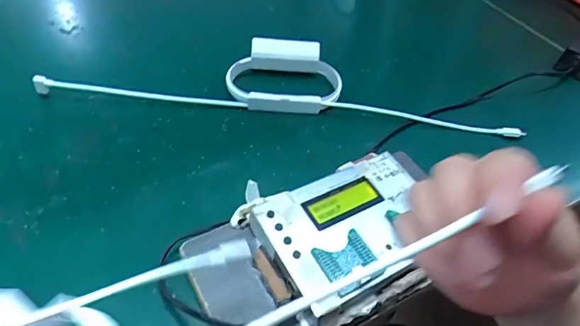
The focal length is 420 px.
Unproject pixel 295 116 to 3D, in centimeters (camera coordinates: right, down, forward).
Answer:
(0.6, -5.2, 46.5)

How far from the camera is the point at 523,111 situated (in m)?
0.590

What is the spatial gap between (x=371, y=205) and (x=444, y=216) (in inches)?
6.33

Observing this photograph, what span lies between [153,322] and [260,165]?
0.172m

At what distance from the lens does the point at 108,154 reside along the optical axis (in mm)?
408

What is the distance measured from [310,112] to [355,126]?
0.053 meters

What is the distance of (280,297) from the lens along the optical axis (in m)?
0.306

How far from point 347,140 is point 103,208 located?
0.250 meters

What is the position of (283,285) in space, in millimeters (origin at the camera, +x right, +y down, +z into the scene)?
(-5, 90, 309)

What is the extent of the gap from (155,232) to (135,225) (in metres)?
0.019

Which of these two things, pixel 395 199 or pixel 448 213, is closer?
pixel 448 213

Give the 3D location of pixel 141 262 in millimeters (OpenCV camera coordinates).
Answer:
(-120, 81, 339)

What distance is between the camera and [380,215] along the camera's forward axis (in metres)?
0.338

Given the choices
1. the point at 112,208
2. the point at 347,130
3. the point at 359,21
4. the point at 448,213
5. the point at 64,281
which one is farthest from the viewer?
the point at 359,21

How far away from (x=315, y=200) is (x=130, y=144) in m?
0.202

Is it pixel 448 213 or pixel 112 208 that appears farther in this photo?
pixel 112 208

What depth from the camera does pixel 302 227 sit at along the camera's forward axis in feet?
1.056

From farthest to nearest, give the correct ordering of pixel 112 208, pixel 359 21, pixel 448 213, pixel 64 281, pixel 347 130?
pixel 359 21 > pixel 347 130 > pixel 112 208 > pixel 64 281 > pixel 448 213

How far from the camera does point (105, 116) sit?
0.439 meters

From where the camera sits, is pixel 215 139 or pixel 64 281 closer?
pixel 64 281

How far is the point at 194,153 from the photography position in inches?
16.58

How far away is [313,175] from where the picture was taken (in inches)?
16.55

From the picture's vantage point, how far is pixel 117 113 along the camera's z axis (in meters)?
0.444
